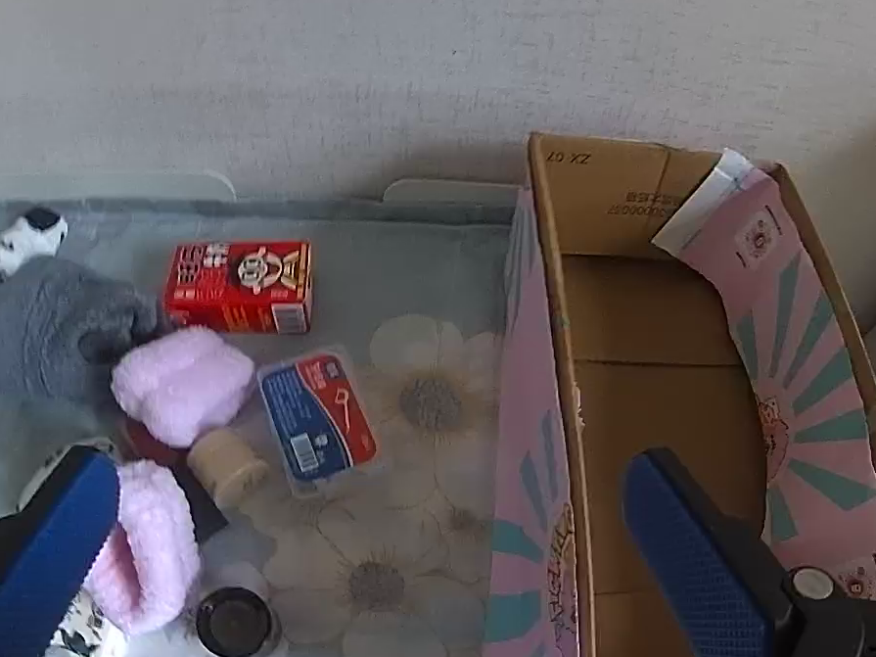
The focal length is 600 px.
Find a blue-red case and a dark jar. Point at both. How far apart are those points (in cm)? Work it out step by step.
Blue-red case: at (318, 410), depth: about 30.3 cm
Dark jar: at (235, 621), depth: about 24.2 cm
Offset across the image: about 9.8 cm
Depth offset = 30.3 - 24.2 = 6.1 cm
Straight-line distance = sqrt(offset across the image^2 + depth offset^2) = sqrt(9.8^2 + 6.1^2) = 11.5 cm
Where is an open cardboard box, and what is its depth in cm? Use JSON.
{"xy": [661, 396], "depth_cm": 32.1}
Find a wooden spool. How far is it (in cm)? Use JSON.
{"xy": [225, 464], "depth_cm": 28.2}
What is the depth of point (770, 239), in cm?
29.2
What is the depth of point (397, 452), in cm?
31.2
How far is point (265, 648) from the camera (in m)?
0.250
